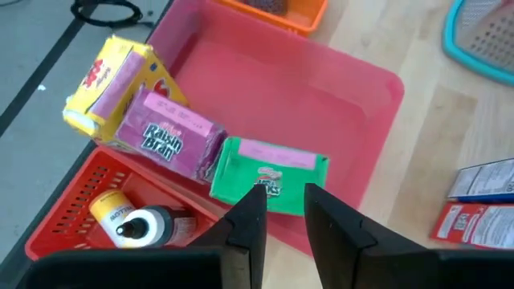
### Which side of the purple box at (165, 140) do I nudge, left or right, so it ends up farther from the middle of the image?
right

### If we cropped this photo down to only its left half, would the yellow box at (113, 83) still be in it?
yes

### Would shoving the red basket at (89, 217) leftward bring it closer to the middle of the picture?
no

